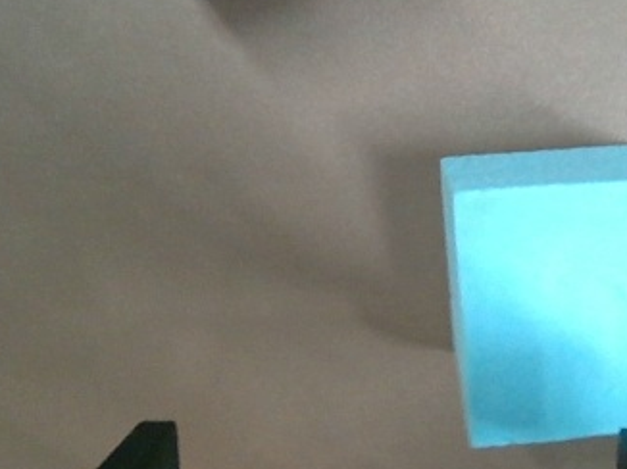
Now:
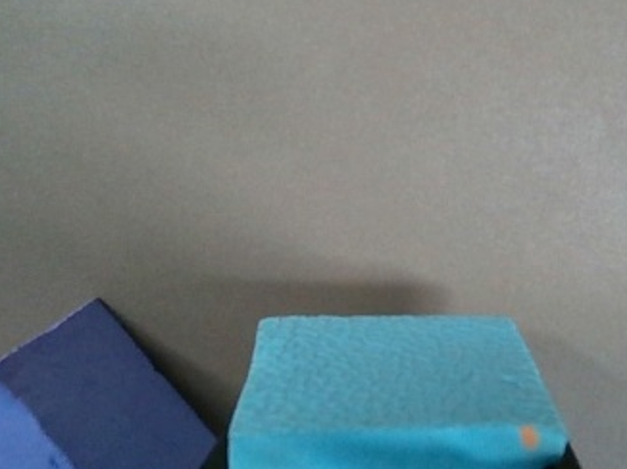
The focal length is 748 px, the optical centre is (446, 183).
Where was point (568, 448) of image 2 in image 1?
on the gripper
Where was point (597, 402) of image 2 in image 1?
out of view
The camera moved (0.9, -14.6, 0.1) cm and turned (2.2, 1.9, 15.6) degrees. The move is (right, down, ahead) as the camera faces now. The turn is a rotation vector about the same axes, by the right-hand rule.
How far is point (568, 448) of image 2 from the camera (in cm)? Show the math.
In image 1: it moves with the camera, so can't triangulate
Estimated depth ≈ 13.6 cm
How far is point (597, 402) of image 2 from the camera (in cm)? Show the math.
In image 1: out of view, so can't triangulate
Estimated depth ≈ 22.0 cm
